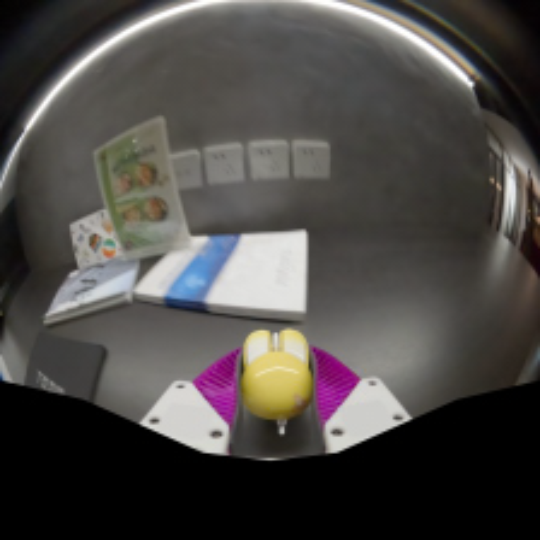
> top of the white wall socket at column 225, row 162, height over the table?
22.2 cm
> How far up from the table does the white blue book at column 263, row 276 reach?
3.2 cm
